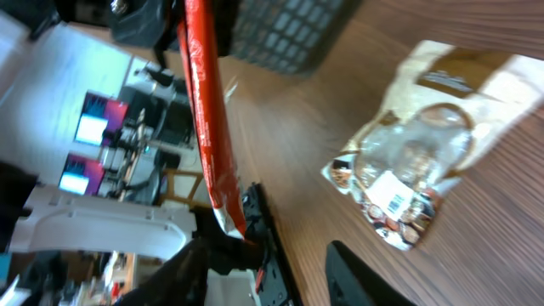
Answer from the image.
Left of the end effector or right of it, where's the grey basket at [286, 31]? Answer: right
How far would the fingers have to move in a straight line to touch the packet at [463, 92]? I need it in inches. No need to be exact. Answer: 11 inches
